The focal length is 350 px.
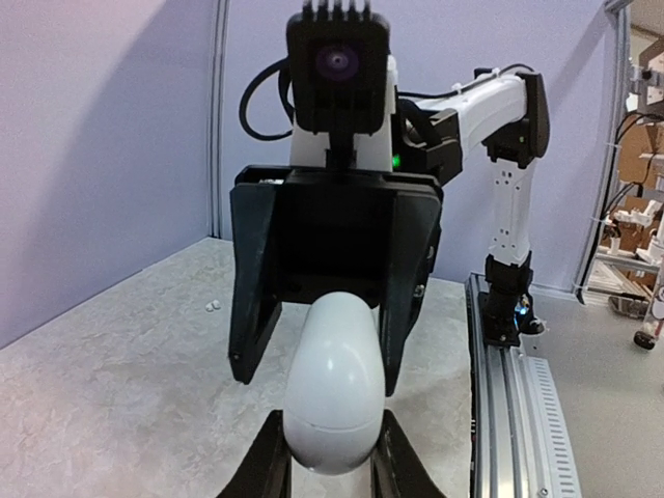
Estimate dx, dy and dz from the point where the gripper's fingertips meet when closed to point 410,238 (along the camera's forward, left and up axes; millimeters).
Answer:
(39, -30, 55)

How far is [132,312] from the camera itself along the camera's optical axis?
57.0 cm

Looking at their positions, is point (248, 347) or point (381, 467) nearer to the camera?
point (381, 467)

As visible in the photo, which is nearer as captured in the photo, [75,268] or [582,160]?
[75,268]

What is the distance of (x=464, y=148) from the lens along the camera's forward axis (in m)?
0.298

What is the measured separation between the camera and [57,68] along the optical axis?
0.442 meters

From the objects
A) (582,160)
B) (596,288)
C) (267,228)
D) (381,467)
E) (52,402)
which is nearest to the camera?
(381,467)

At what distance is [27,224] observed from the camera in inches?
17.85

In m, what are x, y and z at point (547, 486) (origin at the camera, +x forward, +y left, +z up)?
(0.278, -0.244, -0.270)

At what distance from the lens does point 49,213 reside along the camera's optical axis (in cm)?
49.5

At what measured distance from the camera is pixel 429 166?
24.9 centimetres

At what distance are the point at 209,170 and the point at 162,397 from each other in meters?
0.709

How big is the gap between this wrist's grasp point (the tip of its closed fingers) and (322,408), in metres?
0.029

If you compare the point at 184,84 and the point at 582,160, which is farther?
the point at 184,84

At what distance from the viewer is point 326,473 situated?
72mm

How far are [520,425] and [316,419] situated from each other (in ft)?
1.449

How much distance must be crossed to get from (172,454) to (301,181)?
340 mm

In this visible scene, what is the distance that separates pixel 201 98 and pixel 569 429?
1.056 m

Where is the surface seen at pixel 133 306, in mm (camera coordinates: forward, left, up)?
(590, 370, -118)

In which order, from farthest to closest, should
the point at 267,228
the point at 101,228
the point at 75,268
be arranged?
the point at 101,228, the point at 75,268, the point at 267,228

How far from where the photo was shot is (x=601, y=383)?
43.3cm

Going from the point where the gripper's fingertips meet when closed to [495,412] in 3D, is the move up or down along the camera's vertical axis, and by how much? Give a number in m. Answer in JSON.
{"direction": "down", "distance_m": 0.172}

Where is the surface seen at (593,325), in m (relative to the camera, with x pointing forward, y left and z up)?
(0.606, -0.575, -0.177)

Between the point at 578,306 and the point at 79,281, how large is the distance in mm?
1096

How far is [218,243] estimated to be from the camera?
3.051 feet

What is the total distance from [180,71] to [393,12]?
21.08 inches

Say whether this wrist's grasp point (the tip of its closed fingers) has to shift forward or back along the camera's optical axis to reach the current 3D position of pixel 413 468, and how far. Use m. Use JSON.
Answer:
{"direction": "back", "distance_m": 0.028}
